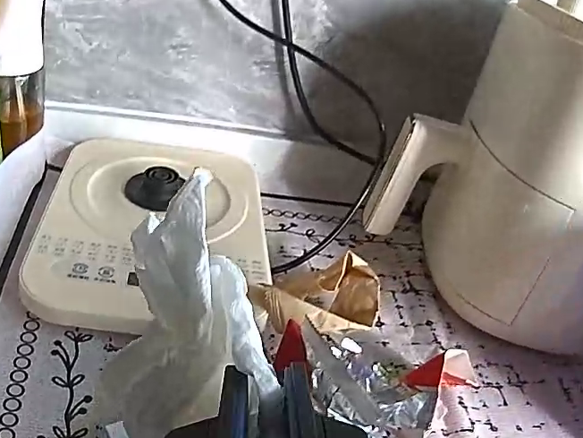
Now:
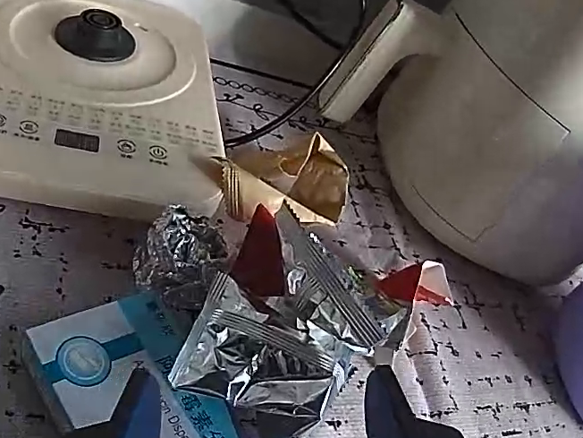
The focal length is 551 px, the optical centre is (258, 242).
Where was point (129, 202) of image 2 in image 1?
hidden
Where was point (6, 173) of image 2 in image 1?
[91, 309]
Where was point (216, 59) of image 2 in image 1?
[271, 193]
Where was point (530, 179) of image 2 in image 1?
[548, 260]
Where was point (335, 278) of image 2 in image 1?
[347, 373]
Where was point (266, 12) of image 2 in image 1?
[308, 145]
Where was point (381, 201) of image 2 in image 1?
[424, 302]
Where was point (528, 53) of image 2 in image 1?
[524, 146]
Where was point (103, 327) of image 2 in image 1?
hidden
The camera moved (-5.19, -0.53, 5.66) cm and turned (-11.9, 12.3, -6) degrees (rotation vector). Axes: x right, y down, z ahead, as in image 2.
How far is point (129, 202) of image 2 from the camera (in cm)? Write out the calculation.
Match in image 1: hidden, so can't triangulate
Depth ≈ 26.6 cm
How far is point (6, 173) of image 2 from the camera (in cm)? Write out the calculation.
Match in image 1: (91, 309)
Lens distortion: too large to triangulate
Depth ≈ 24.1 cm
